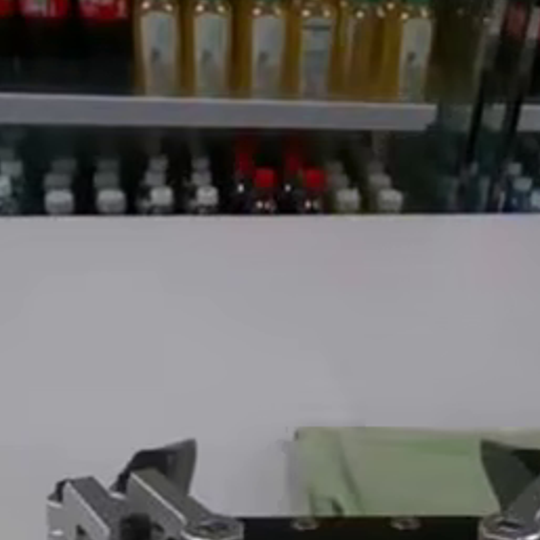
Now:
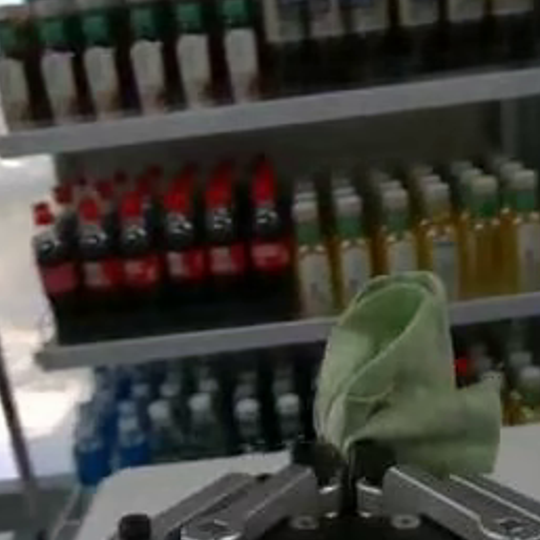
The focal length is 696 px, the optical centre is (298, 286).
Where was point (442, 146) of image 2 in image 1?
out of view
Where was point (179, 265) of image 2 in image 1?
out of view
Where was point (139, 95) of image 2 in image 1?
out of view
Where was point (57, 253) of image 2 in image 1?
out of view
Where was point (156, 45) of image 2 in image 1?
out of view
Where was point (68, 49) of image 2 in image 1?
out of view
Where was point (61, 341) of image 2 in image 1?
out of view
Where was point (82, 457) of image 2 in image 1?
out of view
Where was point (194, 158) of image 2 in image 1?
out of view
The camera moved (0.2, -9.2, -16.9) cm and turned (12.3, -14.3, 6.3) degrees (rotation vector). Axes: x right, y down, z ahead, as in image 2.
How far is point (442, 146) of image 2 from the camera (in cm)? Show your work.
In image 1: out of view, so can't triangulate
Depth ~ 139.1 cm
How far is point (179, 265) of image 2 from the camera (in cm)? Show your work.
In image 1: out of view, so can't triangulate
Depth ~ 114.0 cm
